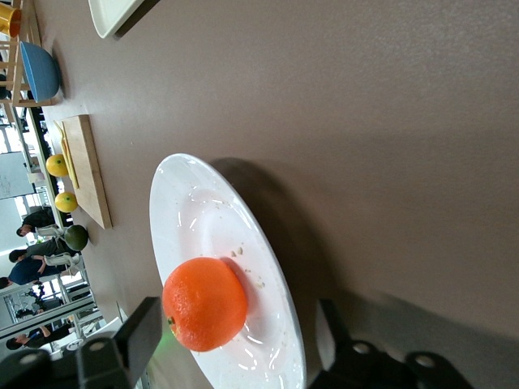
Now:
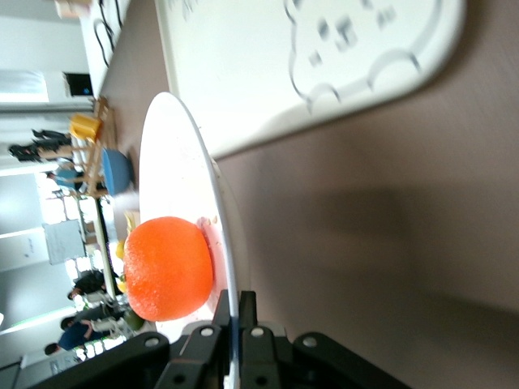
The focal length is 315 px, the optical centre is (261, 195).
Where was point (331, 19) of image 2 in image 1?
out of view
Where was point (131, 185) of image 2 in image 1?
[60, 91]
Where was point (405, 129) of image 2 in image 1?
out of view
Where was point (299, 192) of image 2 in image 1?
[199, 39]
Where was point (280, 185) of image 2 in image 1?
[183, 36]
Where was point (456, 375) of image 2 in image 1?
[324, 197]
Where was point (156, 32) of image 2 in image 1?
out of view
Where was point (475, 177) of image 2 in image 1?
out of view
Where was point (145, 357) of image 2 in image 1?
on the gripper
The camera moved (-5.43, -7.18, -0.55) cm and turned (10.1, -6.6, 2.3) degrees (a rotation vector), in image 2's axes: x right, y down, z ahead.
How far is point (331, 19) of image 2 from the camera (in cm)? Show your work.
In image 1: out of view, so can't triangulate
Depth: about 20.5 cm
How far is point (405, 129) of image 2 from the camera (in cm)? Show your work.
In image 1: out of view, so can't triangulate
Depth: about 17.8 cm
